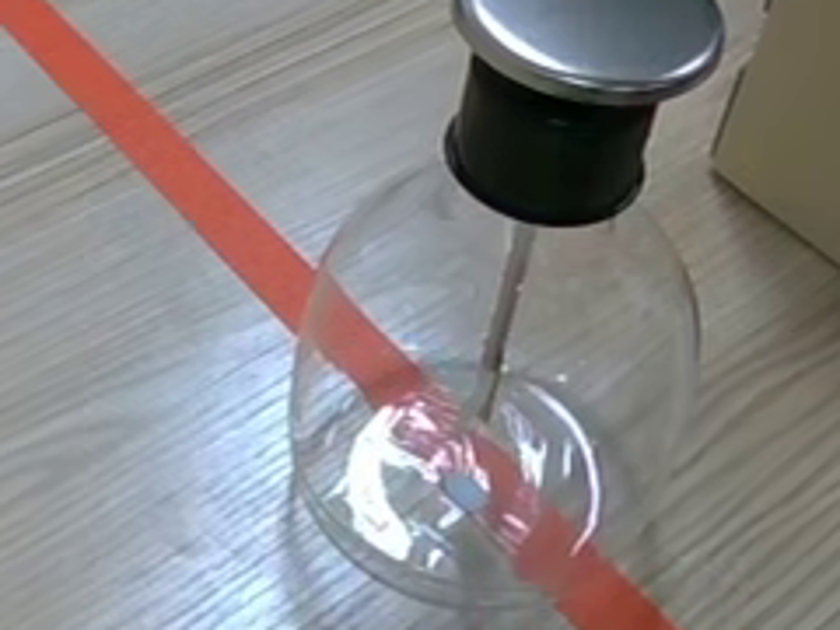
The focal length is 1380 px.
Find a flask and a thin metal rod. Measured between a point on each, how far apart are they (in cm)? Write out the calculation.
Flask: pixel (498, 330), depth ≈ 27.9 cm
Thin metal rod: pixel (523, 232), depth ≈ 27.2 cm
Gap in the image plane ≈ 2.0 cm
Depth gap = 27.9 - 27.2 = 0.7 cm
Distance = sqrt(gap in the image plane^2 + depth gap^2) = sqrt(2.0^2 + 0.7^2) = 2.1 cm
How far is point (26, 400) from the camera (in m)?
0.373
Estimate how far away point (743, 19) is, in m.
0.494
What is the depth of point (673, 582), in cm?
34.7
